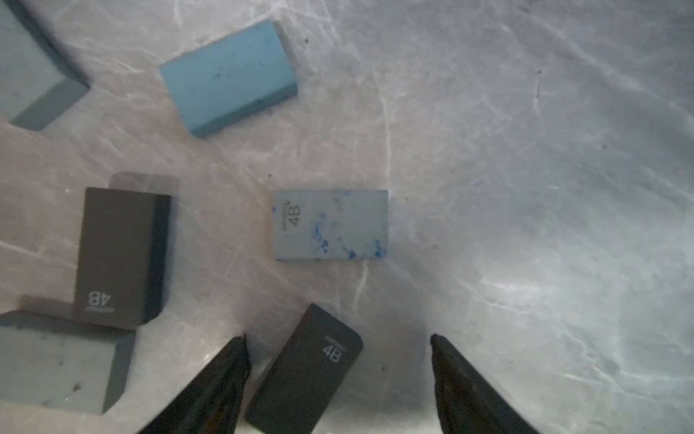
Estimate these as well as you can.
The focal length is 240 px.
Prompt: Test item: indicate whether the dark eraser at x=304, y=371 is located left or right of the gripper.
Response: Left, judging by the image.

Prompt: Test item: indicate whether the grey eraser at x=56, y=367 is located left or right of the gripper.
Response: Left, judging by the image.

